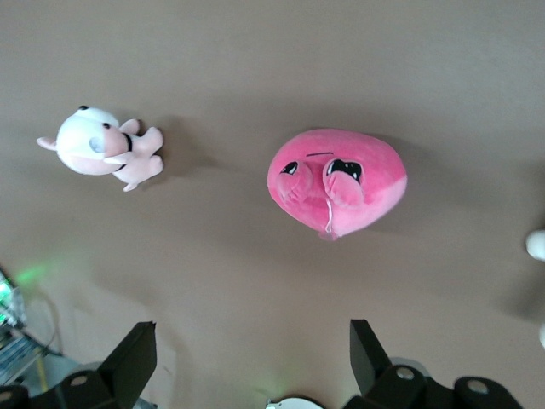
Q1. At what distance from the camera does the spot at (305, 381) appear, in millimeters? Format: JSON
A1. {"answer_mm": 696}

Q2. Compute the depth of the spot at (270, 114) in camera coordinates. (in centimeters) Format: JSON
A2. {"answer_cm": 54.9}

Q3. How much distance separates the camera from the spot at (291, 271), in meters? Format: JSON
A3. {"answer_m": 0.626}

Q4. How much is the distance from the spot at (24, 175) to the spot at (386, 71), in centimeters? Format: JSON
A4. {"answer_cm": 89.7}

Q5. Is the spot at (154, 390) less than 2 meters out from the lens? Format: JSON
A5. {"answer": true}

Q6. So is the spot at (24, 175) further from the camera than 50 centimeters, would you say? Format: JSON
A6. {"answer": true}

